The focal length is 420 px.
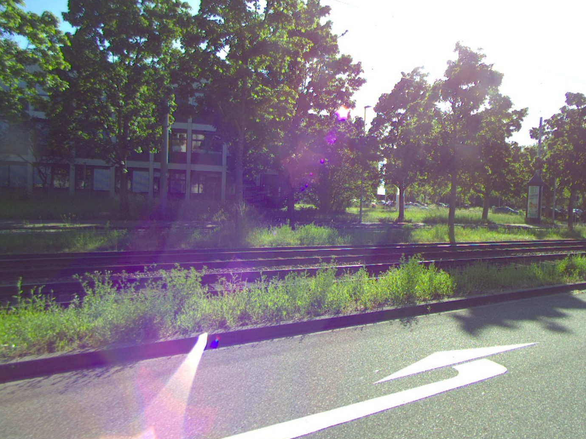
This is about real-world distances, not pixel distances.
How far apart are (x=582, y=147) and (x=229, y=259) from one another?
82.0 feet

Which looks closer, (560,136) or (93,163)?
(560,136)

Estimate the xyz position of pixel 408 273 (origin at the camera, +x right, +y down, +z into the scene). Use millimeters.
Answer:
(1827, 817, 6661)

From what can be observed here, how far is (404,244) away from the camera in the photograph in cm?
1581

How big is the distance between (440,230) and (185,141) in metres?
29.9

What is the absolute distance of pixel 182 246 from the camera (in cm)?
1227

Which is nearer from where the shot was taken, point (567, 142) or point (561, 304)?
point (561, 304)

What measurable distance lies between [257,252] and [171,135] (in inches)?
1291

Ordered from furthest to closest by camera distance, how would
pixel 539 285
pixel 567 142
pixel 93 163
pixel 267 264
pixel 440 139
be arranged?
pixel 93 163, pixel 567 142, pixel 440 139, pixel 267 264, pixel 539 285

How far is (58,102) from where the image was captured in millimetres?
21916

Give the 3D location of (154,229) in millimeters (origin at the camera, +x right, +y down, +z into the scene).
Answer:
(-4851, 338, 14679)

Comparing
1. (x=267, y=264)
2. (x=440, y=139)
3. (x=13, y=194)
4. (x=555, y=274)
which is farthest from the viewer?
(x=13, y=194)

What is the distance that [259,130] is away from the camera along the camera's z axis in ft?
87.6

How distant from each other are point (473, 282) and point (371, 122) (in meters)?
29.9

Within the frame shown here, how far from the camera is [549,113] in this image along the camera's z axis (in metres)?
27.9

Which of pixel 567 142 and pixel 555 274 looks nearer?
pixel 555 274

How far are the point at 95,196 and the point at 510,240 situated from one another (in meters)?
30.6

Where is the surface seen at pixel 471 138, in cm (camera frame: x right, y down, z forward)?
(1007, -437, 2361)

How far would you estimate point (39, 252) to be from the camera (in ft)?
34.3

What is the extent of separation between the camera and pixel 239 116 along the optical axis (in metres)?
15.2

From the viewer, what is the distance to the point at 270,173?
44.7 meters

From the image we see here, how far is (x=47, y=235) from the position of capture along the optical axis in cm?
1267

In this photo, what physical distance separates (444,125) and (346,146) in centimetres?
891
